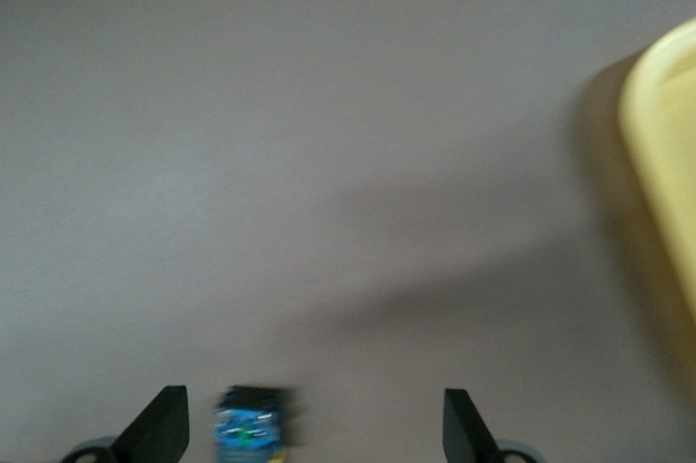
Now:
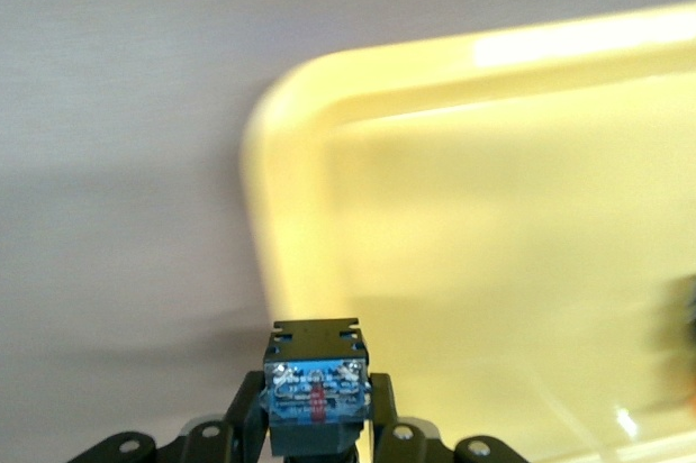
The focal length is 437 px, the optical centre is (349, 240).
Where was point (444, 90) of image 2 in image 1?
out of view
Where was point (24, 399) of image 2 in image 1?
[466, 348]
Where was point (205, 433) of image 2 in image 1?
on the gripper
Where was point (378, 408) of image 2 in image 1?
on the gripper
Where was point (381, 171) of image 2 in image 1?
[690, 110]
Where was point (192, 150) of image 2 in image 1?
[554, 136]
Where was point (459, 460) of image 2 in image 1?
on the gripper
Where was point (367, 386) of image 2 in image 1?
moved
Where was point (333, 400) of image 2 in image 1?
moved
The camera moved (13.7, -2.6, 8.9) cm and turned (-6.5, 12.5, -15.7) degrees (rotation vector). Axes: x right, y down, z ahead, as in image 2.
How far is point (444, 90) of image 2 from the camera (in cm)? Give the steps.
Same point in image 1: out of view, so can't triangulate
Depth ≈ 16.8 cm
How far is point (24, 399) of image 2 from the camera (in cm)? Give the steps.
Same point in image 1: (466, 348)
Lens distortion: small
Corrected for the turn = (466, 348) rotated by (6.5, -12.5, 15.7) degrees = (343, 308)
Parallax in x = 343 − 24 = 319 px
Pixels from centre = 343 − 349 = -6 px
Depth = (focal length × move right − pixels from centre × move ahead) ÷ parallax = (437 × 13.7 − (-6) × 8.9) ÷ 319 = (5986.9 − (-53.4)) ÷ 319 = 6040.3 ÷ 319 = 18.9 cm
